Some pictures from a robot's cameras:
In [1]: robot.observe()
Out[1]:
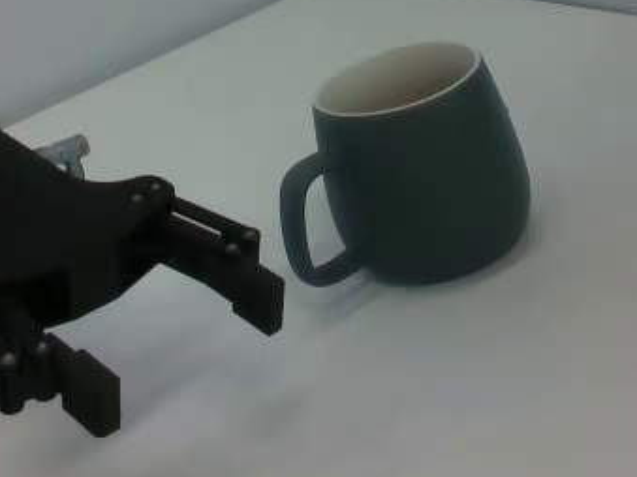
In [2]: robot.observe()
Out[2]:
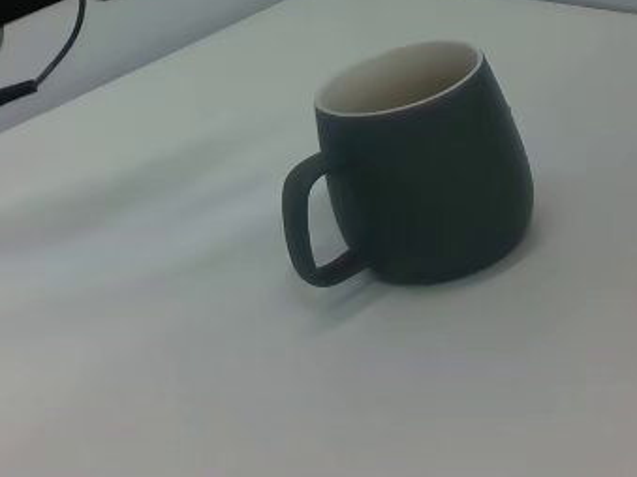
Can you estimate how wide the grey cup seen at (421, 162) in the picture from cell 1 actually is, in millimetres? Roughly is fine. Approximately 104 mm.
